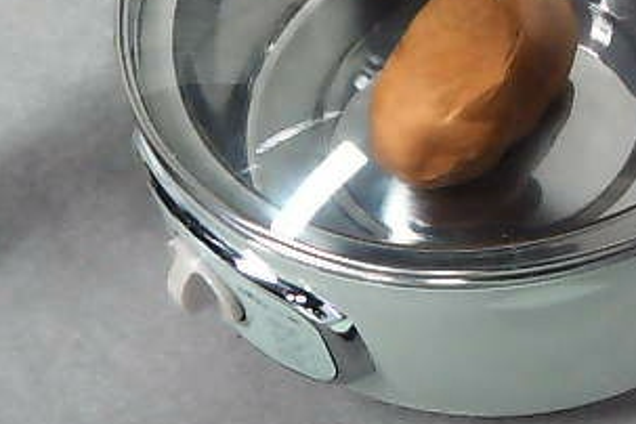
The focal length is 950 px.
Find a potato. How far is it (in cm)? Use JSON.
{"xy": [481, 61], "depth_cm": 33.1}
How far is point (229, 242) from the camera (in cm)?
31.1
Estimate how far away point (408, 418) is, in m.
0.39
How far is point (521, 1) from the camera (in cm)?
34.0
